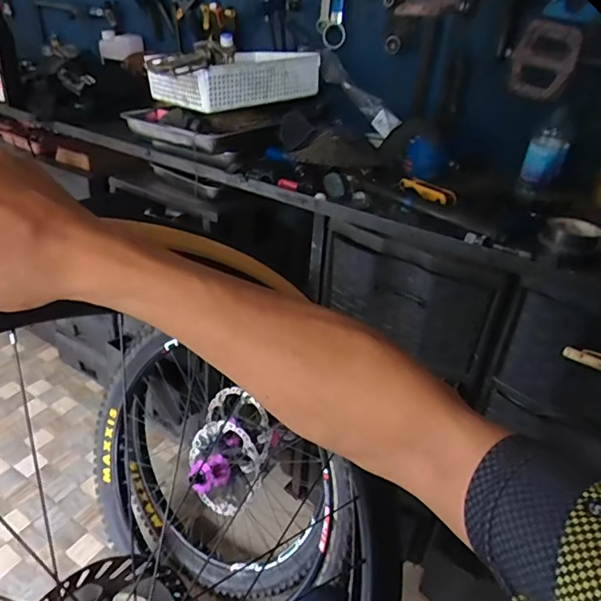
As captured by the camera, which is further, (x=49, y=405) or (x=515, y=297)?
(x=49, y=405)

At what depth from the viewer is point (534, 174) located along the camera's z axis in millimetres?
1001

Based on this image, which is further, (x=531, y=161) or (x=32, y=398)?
(x=32, y=398)

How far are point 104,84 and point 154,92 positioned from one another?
452 millimetres

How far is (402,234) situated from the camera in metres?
0.832

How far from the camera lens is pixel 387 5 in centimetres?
107.1

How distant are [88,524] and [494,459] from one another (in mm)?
1262

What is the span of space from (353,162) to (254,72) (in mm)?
276

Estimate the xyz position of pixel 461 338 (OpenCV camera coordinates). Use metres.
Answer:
(0.282, 0.066, 0.859)

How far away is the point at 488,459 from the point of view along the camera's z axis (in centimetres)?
27.6

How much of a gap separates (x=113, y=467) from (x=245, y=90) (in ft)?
2.963

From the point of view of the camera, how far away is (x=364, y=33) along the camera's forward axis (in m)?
1.136

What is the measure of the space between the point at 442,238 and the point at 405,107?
49.8cm

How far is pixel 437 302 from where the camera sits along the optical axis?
85.1 centimetres

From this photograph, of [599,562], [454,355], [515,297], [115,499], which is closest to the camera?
[599,562]

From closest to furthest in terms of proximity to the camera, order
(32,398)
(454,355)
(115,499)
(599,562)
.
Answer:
(599,562) → (454,355) → (115,499) → (32,398)

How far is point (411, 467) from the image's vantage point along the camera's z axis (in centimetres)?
30.5

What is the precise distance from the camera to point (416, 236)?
2.678ft

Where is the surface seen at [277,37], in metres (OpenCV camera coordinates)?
(-0.055, -0.635, 1.184)

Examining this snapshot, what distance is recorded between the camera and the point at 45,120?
1241mm

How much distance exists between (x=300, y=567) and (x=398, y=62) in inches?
42.69

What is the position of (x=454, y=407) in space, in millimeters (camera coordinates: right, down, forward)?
(96, 67, 305)

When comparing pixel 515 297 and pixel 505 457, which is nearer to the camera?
pixel 505 457
